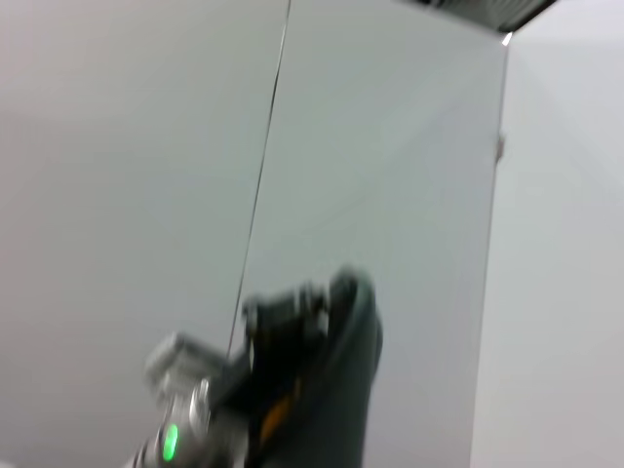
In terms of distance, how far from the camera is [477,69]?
1035mm

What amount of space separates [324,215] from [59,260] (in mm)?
354

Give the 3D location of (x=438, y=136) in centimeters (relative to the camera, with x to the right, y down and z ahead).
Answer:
(19.7, -16.4, 97.4)

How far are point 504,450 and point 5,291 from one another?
0.69 m

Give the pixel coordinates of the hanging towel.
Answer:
[331, 391]

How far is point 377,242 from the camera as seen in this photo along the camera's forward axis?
2.909 ft

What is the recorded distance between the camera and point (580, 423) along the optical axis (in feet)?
2.42

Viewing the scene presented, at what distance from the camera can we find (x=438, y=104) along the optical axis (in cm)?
98.5

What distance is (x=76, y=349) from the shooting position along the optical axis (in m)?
0.72

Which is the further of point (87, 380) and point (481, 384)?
point (481, 384)

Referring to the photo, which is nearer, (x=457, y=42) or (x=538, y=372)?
(x=538, y=372)

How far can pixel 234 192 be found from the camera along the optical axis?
814 mm

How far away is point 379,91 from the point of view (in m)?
0.94

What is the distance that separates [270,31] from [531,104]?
44.5 centimetres

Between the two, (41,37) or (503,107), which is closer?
(41,37)

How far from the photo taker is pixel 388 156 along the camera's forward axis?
925 millimetres

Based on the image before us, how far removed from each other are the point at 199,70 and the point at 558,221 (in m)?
0.56

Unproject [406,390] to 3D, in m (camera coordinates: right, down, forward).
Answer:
(0.126, 0.223, 0.854)
